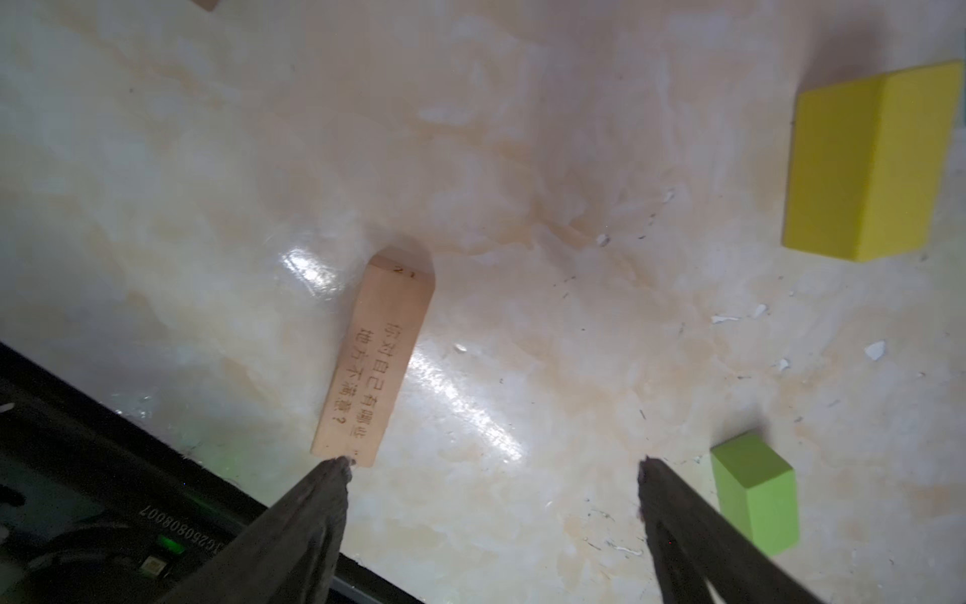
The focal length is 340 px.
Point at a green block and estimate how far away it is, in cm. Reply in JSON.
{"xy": [758, 496], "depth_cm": 15.4}
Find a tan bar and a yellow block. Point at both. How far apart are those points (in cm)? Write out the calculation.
Tan bar: pixel (377, 361), depth ≈ 12.3 cm
Yellow block: pixel (868, 167), depth ≈ 11.3 cm
Offset in the image plane ≈ 17.9 cm
Depth offset = 12.3 - 11.3 = 1.0 cm
Distance = √(offset in the image plane² + depth offset²) = √(17.9² + 1.0²) = 17.9 cm
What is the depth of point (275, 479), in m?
0.145
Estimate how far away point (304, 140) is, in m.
0.113
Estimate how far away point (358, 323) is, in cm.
11.8
